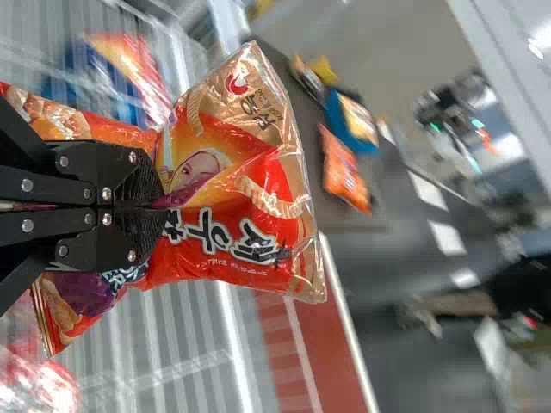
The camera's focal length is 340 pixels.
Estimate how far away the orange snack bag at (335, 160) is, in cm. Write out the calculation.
True span ≈ 32.6 cm
Edges: (323, 125), (351, 205)
Span in the image = √((351 - 323)² + (205 - 125)²) = 85 px
Depth = focal length × true span / span in the image = 340 × 32.6 / 85 = 130.4 cm
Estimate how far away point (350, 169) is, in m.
1.279
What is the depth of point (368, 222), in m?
1.339
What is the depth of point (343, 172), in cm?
122.2
